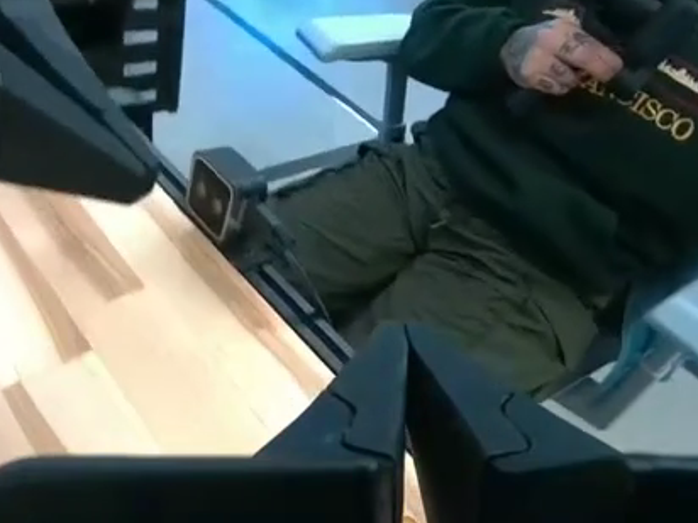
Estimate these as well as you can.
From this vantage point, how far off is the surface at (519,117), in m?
0.742 m
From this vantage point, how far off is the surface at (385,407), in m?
0.070 m
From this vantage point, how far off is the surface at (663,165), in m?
0.690 m
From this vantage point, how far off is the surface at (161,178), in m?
0.418 m
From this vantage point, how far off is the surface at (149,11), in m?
0.708 m
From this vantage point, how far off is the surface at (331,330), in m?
0.352 m
